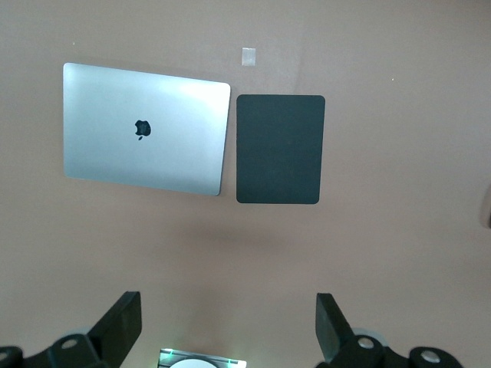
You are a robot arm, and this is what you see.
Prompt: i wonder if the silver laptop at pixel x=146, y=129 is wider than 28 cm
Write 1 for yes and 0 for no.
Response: 0

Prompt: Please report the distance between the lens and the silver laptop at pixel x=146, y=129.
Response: It's 55.2 cm away.

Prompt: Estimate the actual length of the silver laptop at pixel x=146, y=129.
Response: It comes to about 30.2 cm.

